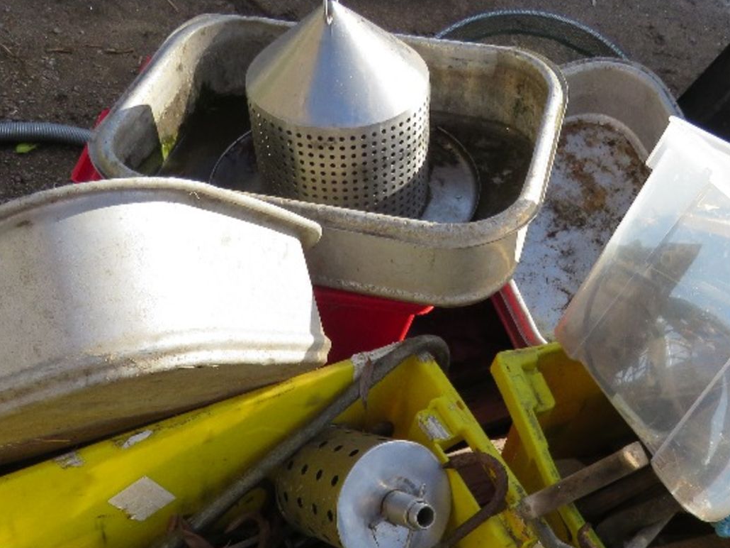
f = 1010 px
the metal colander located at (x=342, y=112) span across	188 mm.
